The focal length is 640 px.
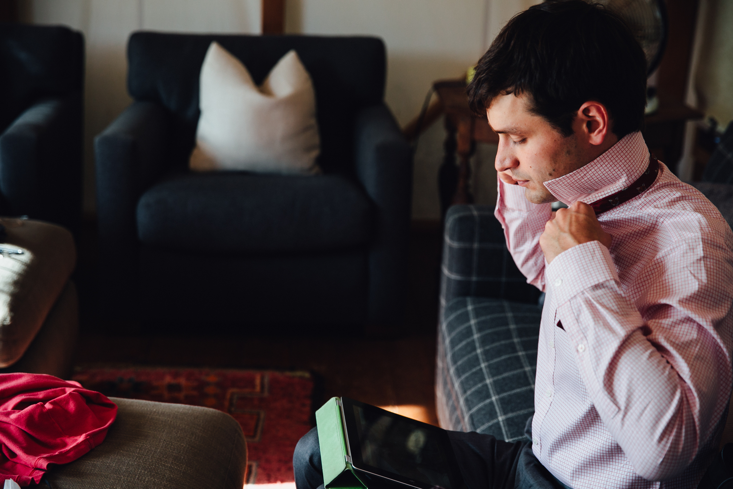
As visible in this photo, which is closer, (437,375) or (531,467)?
(531,467)

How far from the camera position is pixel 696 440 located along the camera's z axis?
672 millimetres

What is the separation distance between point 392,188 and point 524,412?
94 centimetres

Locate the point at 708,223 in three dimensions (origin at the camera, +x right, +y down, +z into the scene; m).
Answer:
(0.40, -0.02, 0.75)

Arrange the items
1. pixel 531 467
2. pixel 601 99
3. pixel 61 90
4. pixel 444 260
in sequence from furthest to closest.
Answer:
pixel 61 90
pixel 444 260
pixel 531 467
pixel 601 99

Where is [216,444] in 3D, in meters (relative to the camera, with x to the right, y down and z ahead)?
(-0.24, 0.32, 1.03)

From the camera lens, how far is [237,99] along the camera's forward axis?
2.11m

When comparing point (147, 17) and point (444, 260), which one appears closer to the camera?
point (444, 260)

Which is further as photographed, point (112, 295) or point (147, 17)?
point (147, 17)

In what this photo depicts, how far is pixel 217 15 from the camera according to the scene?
2643 mm

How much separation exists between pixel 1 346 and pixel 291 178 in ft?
3.37

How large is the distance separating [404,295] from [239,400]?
62cm

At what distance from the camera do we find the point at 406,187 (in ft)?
6.31

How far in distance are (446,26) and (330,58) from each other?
0.67 meters

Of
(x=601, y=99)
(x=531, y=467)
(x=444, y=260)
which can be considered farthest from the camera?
(x=444, y=260)

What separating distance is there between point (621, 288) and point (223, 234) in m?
1.33

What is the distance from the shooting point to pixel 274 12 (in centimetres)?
260

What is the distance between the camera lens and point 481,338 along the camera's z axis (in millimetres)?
1341

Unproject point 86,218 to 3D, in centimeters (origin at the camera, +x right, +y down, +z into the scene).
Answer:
(-125, -11, 283)

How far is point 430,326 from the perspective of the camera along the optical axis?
2180 millimetres

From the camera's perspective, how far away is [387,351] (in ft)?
6.63

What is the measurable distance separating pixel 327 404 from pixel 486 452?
260 mm

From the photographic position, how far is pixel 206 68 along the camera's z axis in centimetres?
220
